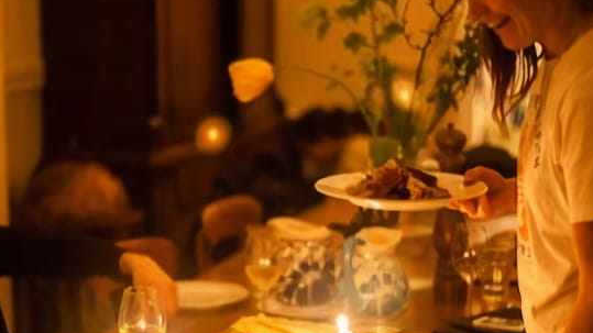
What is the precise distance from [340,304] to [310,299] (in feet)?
0.21

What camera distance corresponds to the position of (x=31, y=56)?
4.71 metres

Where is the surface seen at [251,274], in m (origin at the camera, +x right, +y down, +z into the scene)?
(-0.09, 0.22, 2.76)

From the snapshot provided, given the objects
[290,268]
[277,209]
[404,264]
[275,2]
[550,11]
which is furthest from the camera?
[275,2]

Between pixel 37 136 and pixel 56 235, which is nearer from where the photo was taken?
pixel 56 235

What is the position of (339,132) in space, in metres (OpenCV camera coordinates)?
(0.16, -0.13, 5.10)

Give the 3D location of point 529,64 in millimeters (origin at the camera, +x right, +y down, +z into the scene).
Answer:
(373, -164, 2198)

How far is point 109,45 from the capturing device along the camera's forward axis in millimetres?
4562

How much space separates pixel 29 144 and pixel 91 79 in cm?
34

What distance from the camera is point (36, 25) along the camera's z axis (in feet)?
15.6

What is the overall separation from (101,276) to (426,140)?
810 millimetres

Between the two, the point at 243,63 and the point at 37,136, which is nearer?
the point at 243,63

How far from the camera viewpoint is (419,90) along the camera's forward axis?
3.27m

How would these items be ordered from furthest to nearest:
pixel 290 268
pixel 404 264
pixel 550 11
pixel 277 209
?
pixel 277 209
pixel 404 264
pixel 290 268
pixel 550 11

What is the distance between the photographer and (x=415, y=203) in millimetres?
2473

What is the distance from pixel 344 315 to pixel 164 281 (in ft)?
2.02

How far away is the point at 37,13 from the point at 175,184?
765 mm

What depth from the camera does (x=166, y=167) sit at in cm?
465

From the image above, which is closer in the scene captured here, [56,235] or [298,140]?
[56,235]

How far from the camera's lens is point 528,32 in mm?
2013

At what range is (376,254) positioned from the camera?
265 cm

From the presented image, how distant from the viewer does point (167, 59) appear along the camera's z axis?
15.2ft

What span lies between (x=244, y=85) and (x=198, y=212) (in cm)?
197
